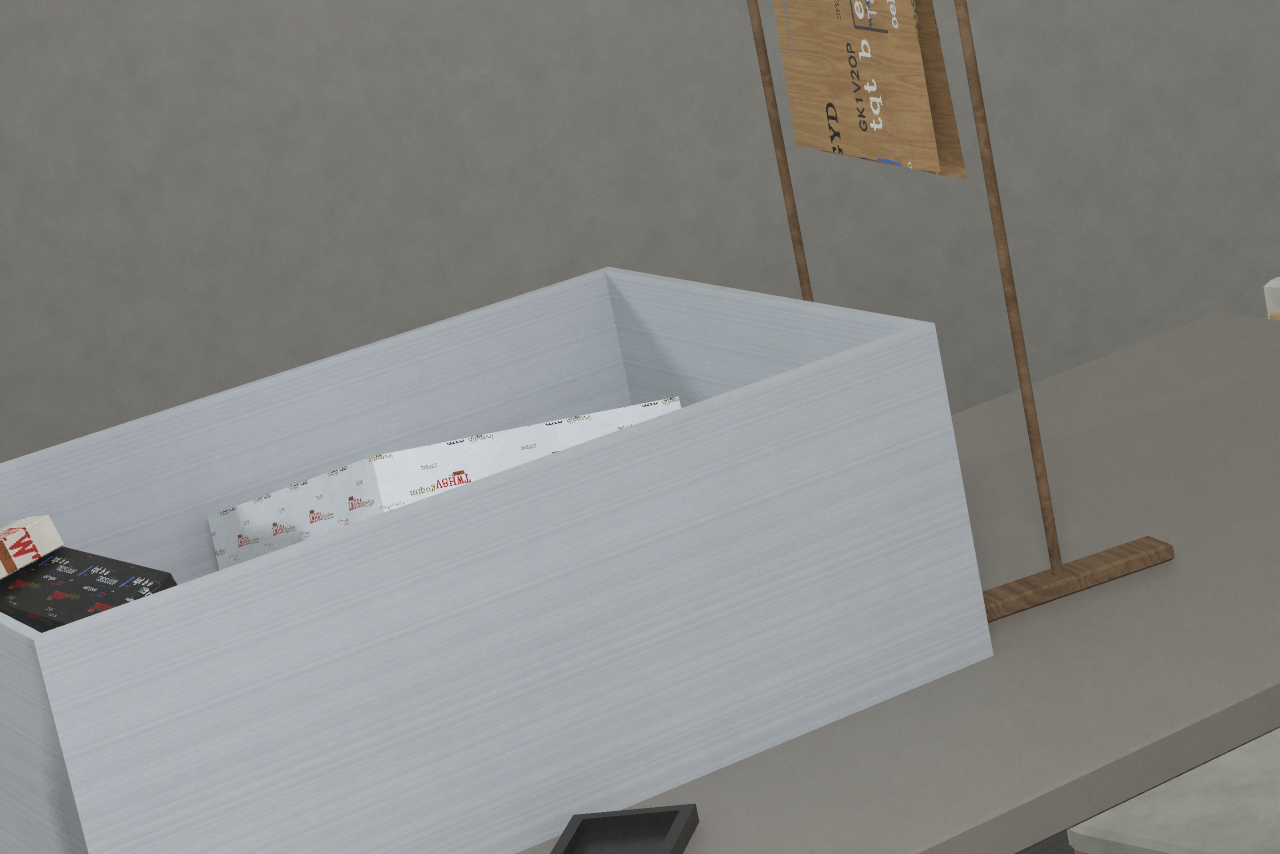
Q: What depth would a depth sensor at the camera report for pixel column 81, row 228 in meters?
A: 5.37
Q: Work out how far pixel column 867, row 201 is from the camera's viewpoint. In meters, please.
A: 5.29
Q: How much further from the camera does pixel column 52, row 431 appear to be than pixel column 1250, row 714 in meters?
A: 3.54
